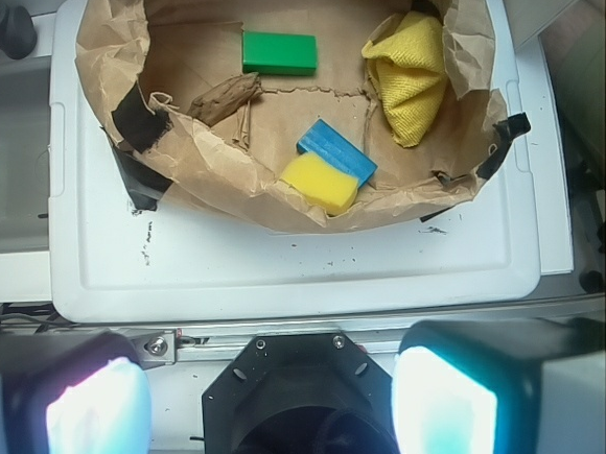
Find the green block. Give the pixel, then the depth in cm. (279, 53), 28 centimeters
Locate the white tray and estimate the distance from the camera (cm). (283, 275), 28 centimeters
